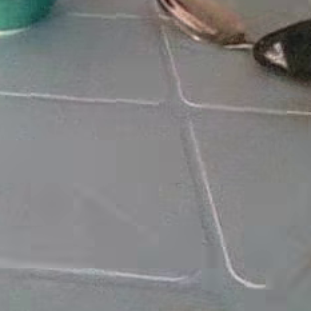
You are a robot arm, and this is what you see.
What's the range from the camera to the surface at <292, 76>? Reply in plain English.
I'd estimate 278 mm.
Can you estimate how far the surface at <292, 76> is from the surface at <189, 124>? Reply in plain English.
approx 67 mm
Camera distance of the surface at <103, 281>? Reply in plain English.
171 mm.
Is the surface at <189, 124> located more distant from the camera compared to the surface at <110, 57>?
No
